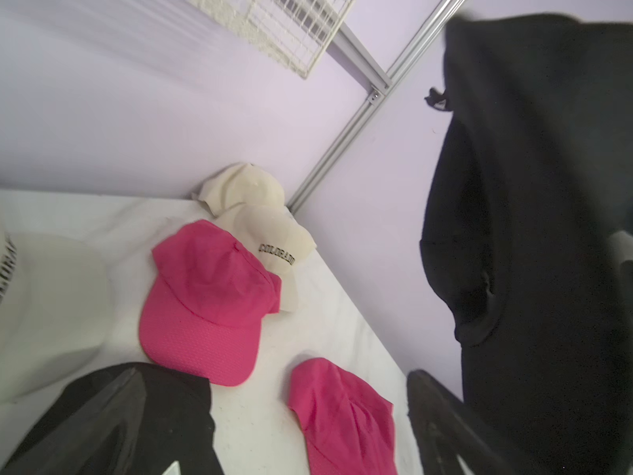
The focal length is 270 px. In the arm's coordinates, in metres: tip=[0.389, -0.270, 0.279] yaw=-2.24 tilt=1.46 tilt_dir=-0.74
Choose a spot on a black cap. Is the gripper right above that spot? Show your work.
Black cap: pixel (177, 429)
Going straight down, the gripper lands: below the image
Offset right in the image ≈ 0.019 m
Offset up in the image ≈ 0.051 m
Image right, in the arm's axes = (cos(yaw), sin(yaw)) = (cos(-2.24), sin(-2.24)) = (-0.620, -0.784)
Image up, in the arm's axes = (-sin(yaw), cos(yaw)) = (0.784, -0.620)
Move = offset right × image right + offset up × image up = 0.019 × (-0.620, -0.784) + 0.051 × (0.784, -0.620) = (0.028, -0.047) m
Target = tip + move = (0.389, -0.270) + (0.028, -0.047) = (0.417, -0.317) m
Length of the move = √(0.028² + (-0.047)²) = 0.055 m
Lined up (within 0.02 m)? 0.055 ≥ 0.02, so no
